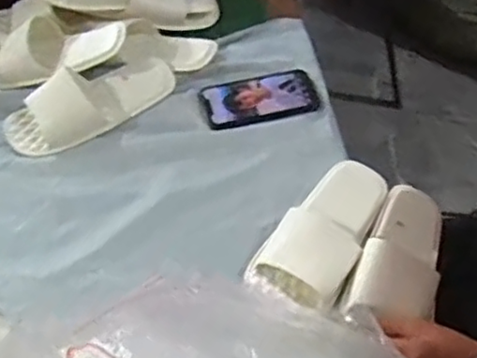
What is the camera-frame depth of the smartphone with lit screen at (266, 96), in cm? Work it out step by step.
Edges: (204, 111), (316, 89)
Physical size parallel to the image plane ≈ 16.0 cm
Size in the image = √((316 − 204)² + (111 − 89)²) = 114 px
Focal length ≈ 660 px
Distance = focal length × physical size ÷ size in the image = 660 × 16.0 ÷ 114 = 92.6 cm
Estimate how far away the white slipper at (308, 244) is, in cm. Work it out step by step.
Edges: (359, 162), (287, 296)
Physical size parallel to the image plane ≈ 17.9 cm
Size in the image = √((359 − 287)² + (296 − 162)²) = 152 px
Distance = focal length × physical size ÷ size in the image = 660 × 17.9 ÷ 152 = 77.7 cm
